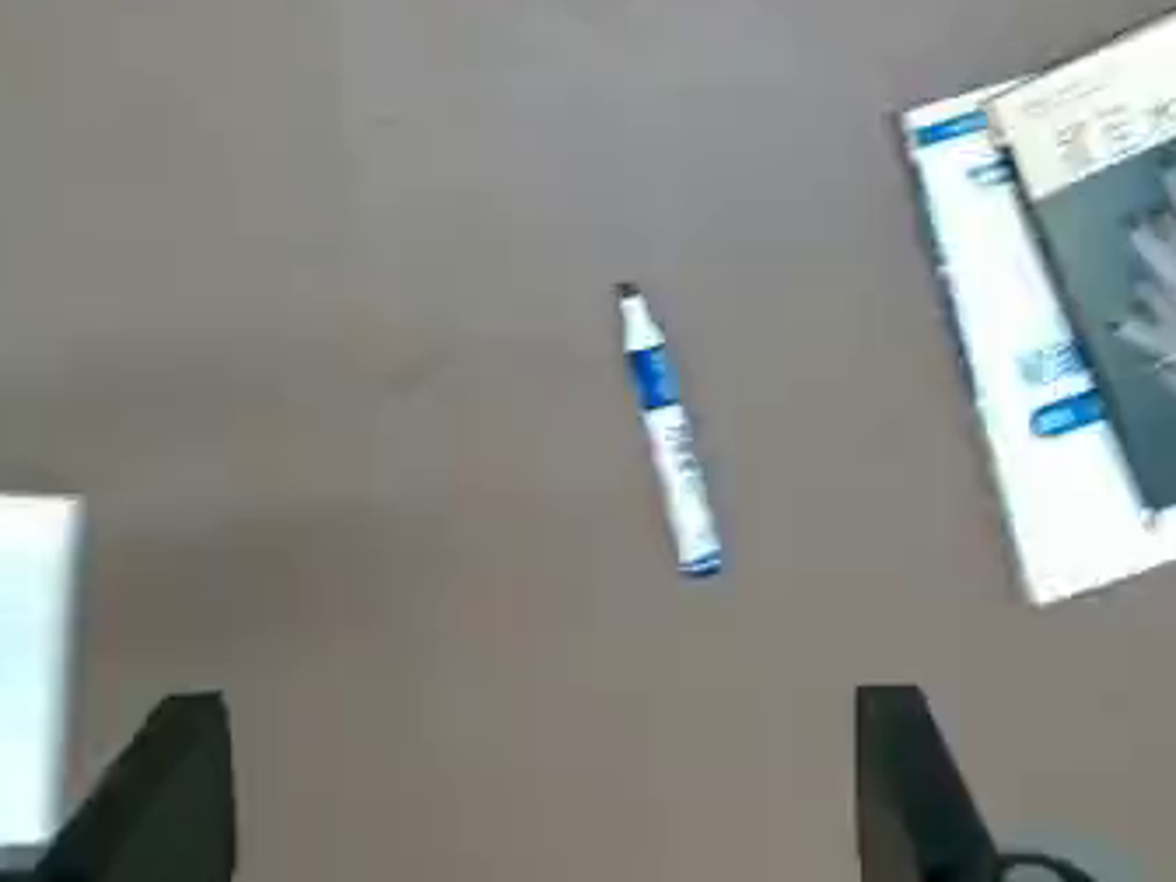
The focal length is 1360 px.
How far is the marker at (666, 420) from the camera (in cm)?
62.4
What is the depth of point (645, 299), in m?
0.61
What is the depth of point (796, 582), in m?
0.63
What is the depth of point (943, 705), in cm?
63.7
